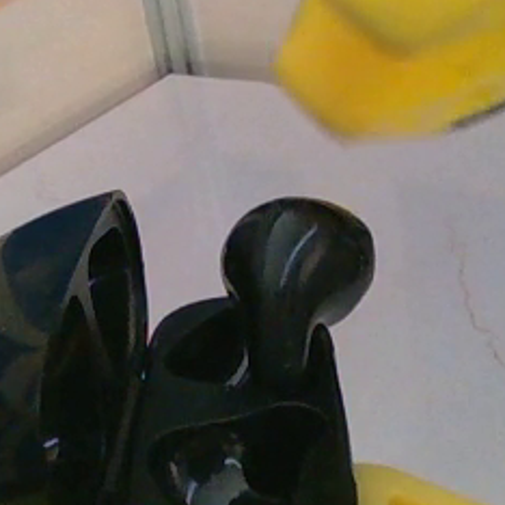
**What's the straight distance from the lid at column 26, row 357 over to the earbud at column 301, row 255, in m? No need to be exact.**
Around 0.03 meters, point to point.

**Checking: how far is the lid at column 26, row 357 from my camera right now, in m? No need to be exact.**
0.06 meters, roughly.

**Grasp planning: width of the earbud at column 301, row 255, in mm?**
About 14 millimeters.

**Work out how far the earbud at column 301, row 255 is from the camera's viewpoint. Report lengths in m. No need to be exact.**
0.08 meters.

